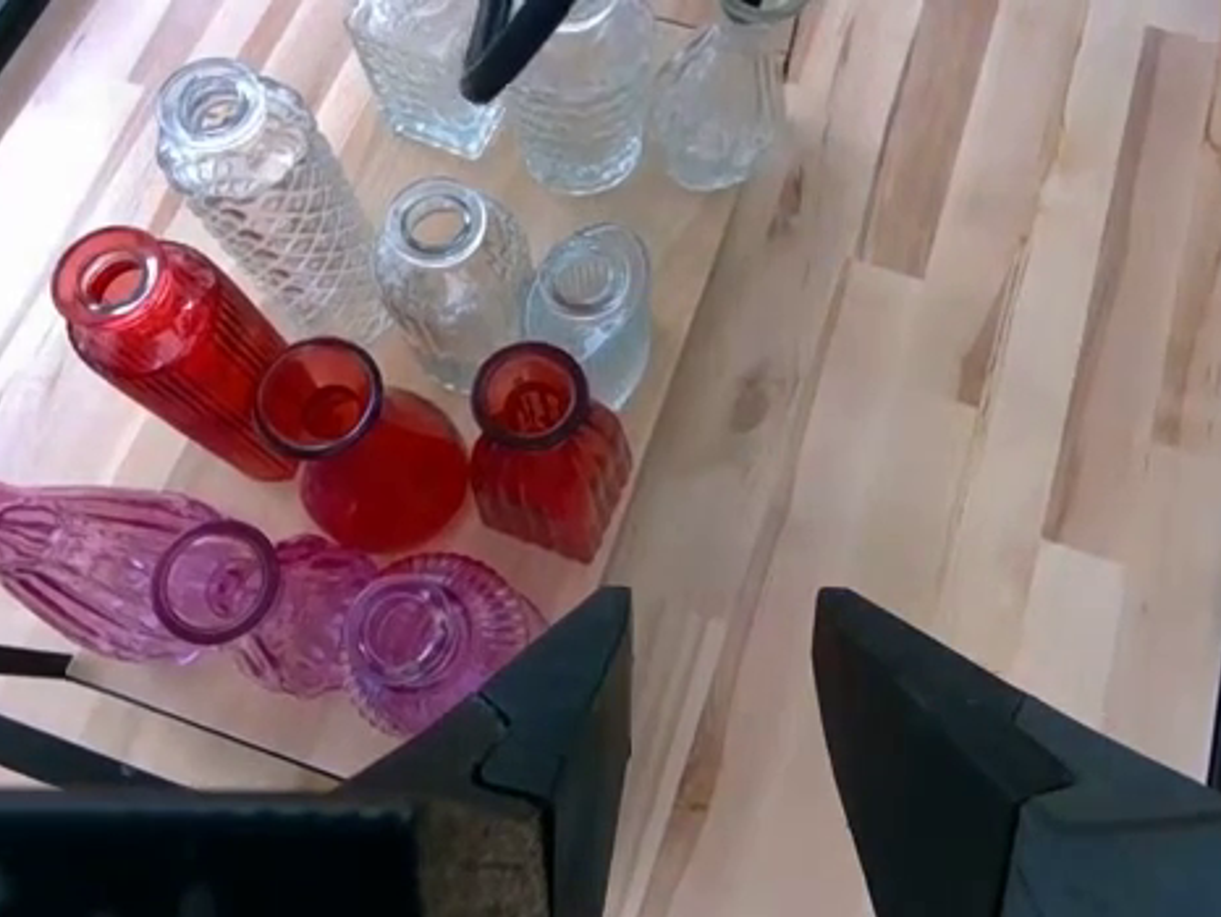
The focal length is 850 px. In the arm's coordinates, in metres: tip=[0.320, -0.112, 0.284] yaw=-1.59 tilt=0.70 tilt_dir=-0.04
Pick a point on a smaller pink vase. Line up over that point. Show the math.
Smaller pink vase: at (438, 627)
Going straight down, the gripper lands at: (670, 742)
Gap right in the image ≈ -0.070 m
Gap up in the image ≈ 0.024 m
Image right, in the arm's axes = (cos(yaw), sin(yaw)) = (cos(-1.59), sin(-1.59)) = (-0.019, -1.000)
Image up, in the arm's axes = (-sin(yaw), cos(yaw)) = (1.000, -0.019)
Move = gap right × image right + gap up × image up = -0.070 × (-0.019, -1.000) + 0.024 × (1.000, -0.019) = (0.025, 0.070) m
New position = tip + move = (0.320, -0.112) + (0.025, 0.070) = (0.345, -0.042) m
Length of the move = √(0.025² + 0.070²) = 0.074 m
Lined up before moving (within 0.02 m)? 0.074 ≥ 0.02, so no
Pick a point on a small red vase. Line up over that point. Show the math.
Small red vase: at (370, 436)
Going straight down, the gripper lands at: (670, 742)
Gap right in the image ≈ -0.108 m
Gap up in the image ≈ 0.096 m
Image right, in the arm's axes = (cos(yaw), sin(yaw)) = (cos(-1.59), sin(-1.59)) = (-0.019, -1.000)
Image up, in the arm's axes = (-sin(yaw), cos(yaw)) = (1.000, -0.019)
Move = gap right × image right + gap up × image up = -0.108 × (-0.019, -1.000) + 0.096 × (1.000, -0.019) = (0.098, 0.106) m
New position = tip + move = (0.320, -0.112) + (0.098, 0.106) = (0.418, -0.006) m
Length of the move = √(0.098² + 0.106²) = 0.144 m
Lined up before moving (within 0.02 m)? 0.144 ≥ 0.02, so no
